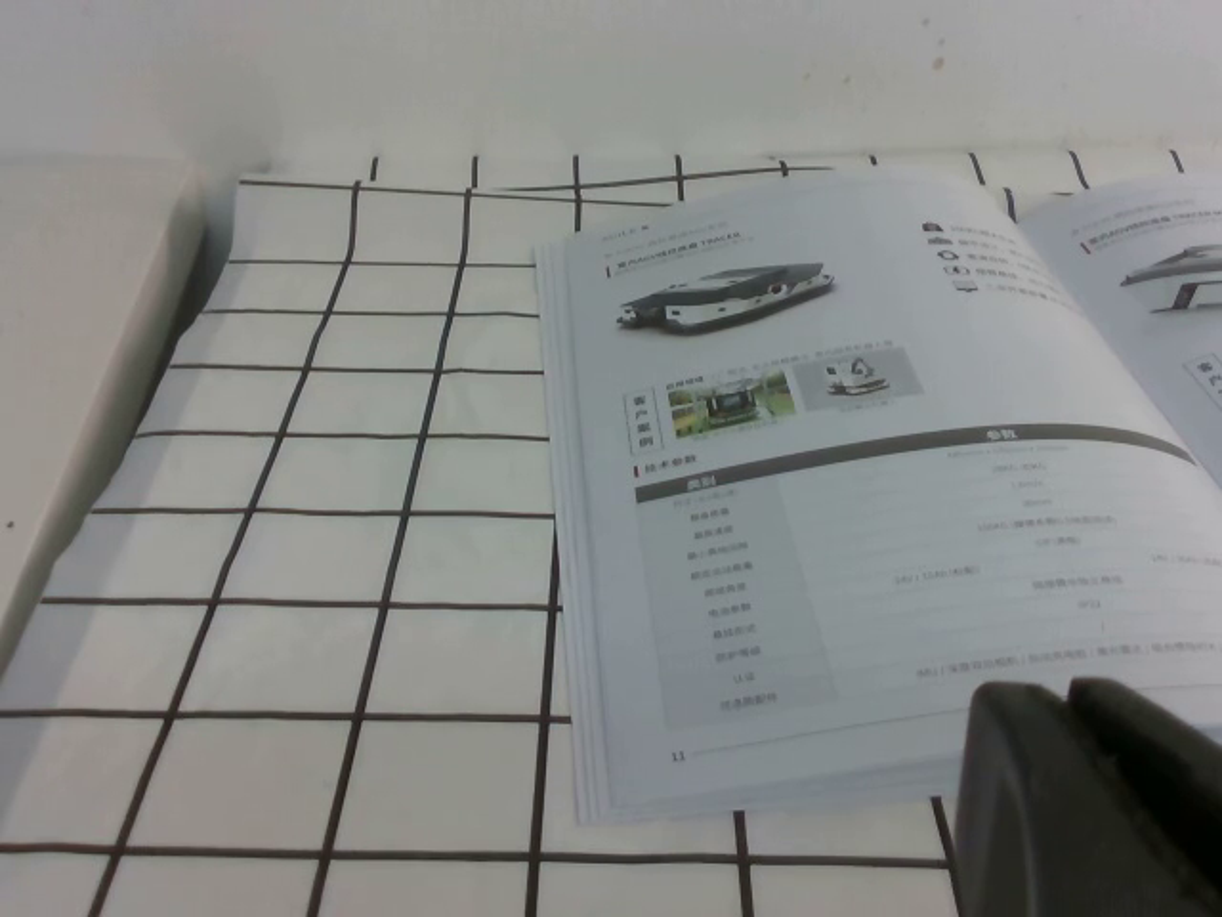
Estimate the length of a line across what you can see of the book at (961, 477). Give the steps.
True span ≈ 20.9 cm
Edge pixels: (556, 508), (1194, 460)
Span in pixels = √((1194 − 556)² + (508 − 460)²) = 640 px
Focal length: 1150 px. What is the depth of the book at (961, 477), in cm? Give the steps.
Depth = focal length × true span ÷ span in pixels = 1150 × 20.9 ÷ 640 = 37.6 cm
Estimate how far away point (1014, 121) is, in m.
0.583
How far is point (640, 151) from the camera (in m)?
0.579
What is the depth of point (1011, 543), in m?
0.346
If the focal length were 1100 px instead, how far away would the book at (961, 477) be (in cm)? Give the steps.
Depth = focal length × true span ÷ span in pixels = 1100 × 20.9 ÷ 640 = 35.9 cm
